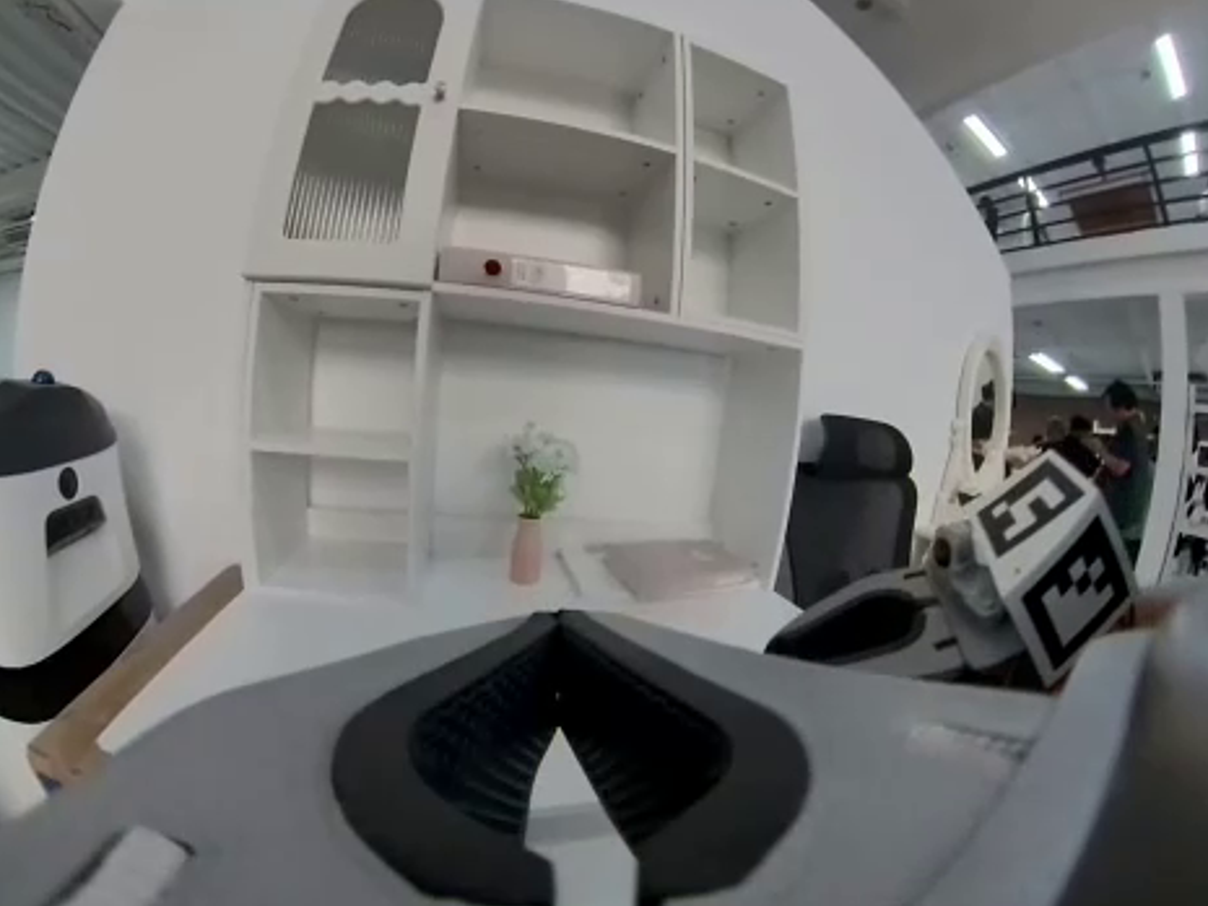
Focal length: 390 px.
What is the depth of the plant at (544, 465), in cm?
75.1
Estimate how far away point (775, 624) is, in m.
0.626
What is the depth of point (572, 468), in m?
0.716
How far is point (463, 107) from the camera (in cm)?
54.4
